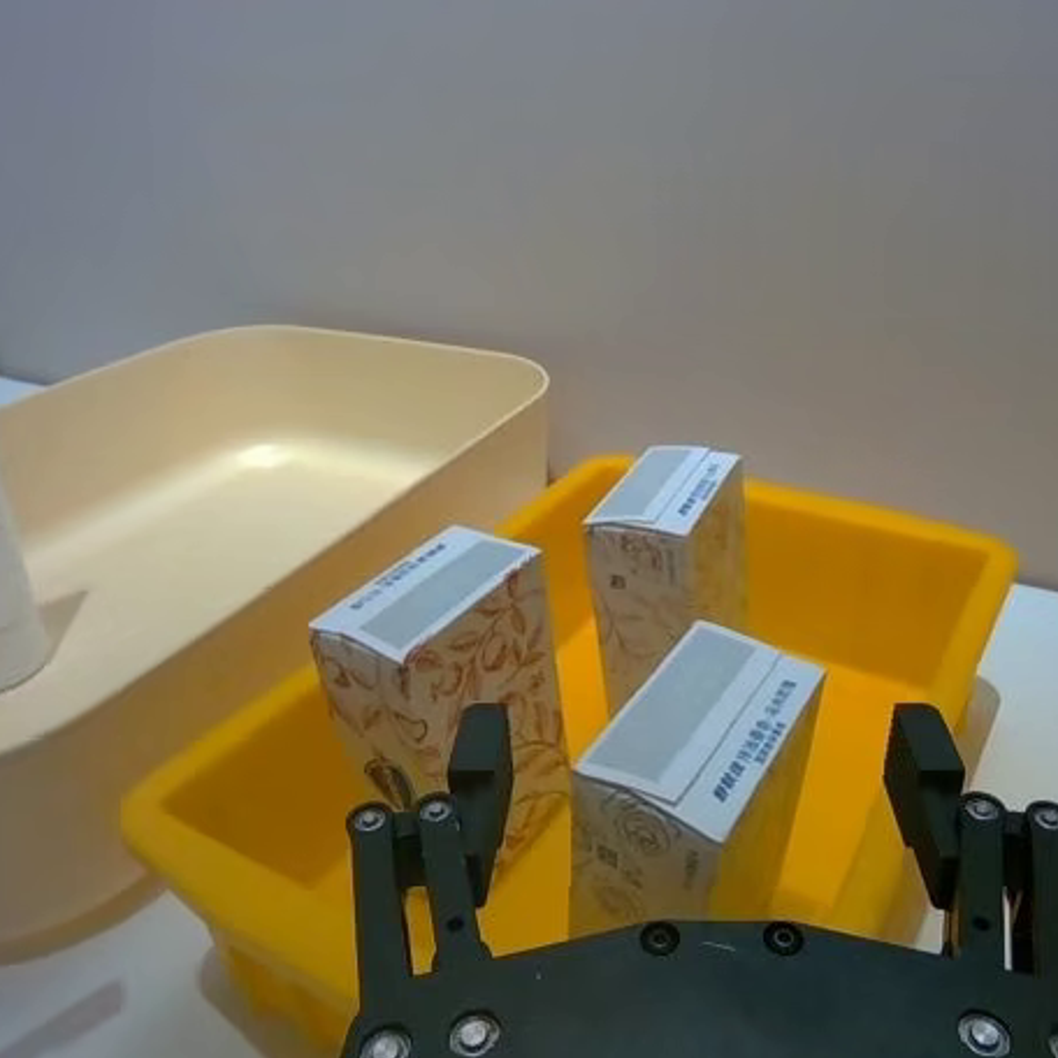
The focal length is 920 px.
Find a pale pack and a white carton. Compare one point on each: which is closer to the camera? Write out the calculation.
Pale pack: at (444, 634), depth ≈ 23.7 cm
White carton: at (685, 785), depth ≈ 18.4 cm
Depths: 18.4 < 23.7
Closer: white carton
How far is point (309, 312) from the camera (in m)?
0.55
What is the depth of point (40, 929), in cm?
27.1
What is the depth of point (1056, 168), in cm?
34.9
